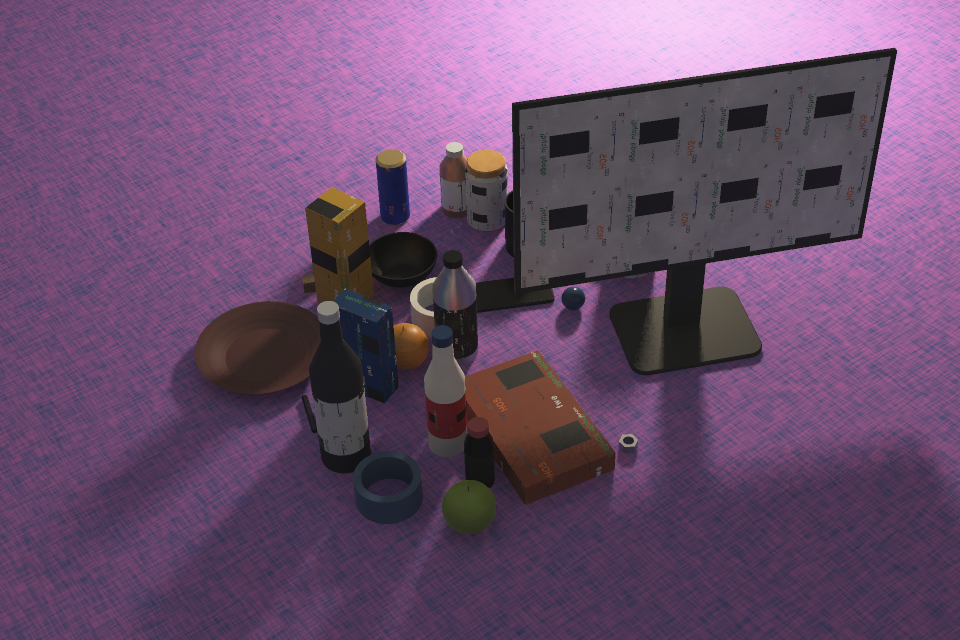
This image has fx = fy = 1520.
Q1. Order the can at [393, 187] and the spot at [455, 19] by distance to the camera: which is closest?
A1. The can at [393, 187], I think.

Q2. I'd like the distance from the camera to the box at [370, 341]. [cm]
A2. It's about 231 centimetres away.

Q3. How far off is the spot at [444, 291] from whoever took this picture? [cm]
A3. It's 235 centimetres away.

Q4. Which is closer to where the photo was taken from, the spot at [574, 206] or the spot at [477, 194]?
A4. The spot at [574, 206] sits closer.

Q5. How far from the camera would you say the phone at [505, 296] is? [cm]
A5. I'd say 255 centimetres.

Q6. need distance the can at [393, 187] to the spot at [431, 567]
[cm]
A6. 77 centimetres

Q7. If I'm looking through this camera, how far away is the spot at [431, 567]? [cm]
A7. The spot at [431, 567] sits about 215 centimetres away.

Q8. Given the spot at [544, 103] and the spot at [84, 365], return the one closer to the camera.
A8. Going with the spot at [544, 103].

